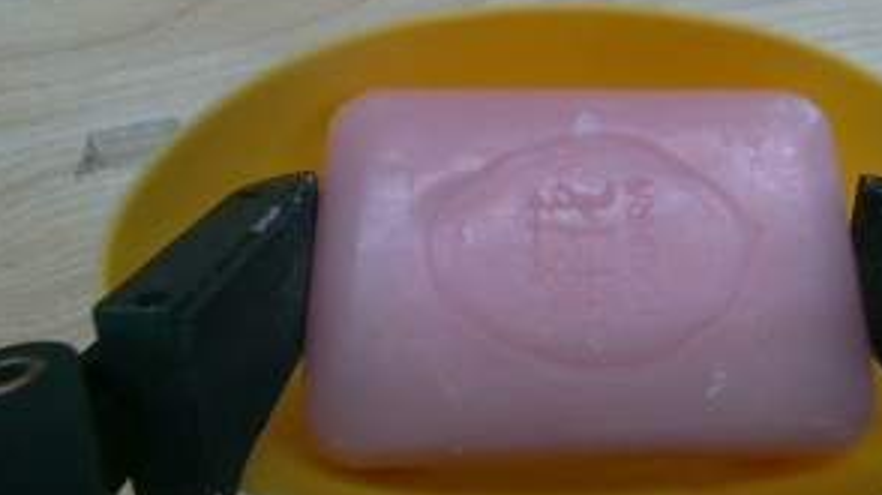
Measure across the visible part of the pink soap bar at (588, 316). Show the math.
Actual span: about 4.2 cm
Edge pixels: (588, 91), (588, 451)
Span in pixels = 451 - 91 = 360 px
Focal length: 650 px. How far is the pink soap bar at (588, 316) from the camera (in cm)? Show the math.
Distance = focal length * actual span / span in pixels = 650 * 4.2 / 360 = 7.6 cm
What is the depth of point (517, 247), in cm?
7.5
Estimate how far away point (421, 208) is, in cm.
7.7
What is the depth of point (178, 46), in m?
0.153
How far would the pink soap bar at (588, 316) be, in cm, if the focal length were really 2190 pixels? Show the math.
Distance = focal length * actual span / span in pixels = 2190 * 4.2 / 360 = 25.6 cm
